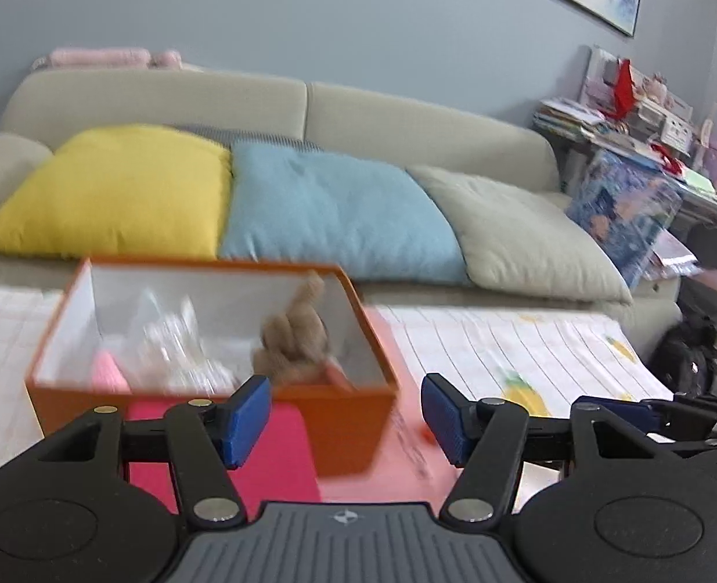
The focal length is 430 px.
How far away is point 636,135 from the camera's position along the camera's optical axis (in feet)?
4.88

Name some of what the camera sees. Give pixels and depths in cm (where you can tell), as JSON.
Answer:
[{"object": "brown plush toy", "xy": [294, 340], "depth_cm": 34.4}, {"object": "crinkled clear plastic bag", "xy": [169, 346]}, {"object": "magenta box", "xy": [262, 456]}, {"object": "open orange box", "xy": [343, 416], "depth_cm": 32.4}]

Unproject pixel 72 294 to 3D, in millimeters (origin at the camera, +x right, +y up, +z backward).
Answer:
(-276, -4, -355)

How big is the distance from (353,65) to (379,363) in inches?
49.57

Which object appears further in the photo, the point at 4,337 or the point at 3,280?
the point at 3,280

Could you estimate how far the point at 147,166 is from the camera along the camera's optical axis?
65.6cm

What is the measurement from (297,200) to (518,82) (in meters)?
1.27

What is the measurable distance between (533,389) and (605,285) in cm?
40.1

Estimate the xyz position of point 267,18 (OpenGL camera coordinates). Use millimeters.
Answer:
(-286, 879, -1176)

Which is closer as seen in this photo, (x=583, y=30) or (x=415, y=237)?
(x=415, y=237)

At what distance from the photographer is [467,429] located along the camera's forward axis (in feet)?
0.32

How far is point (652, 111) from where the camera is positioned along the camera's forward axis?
1.41 m

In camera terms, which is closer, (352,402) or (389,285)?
(352,402)

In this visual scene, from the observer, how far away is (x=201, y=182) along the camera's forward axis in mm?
685

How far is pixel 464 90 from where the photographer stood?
145.4 centimetres

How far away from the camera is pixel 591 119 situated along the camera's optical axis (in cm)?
133.6

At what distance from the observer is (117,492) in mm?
59

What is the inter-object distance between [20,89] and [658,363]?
200.5 cm
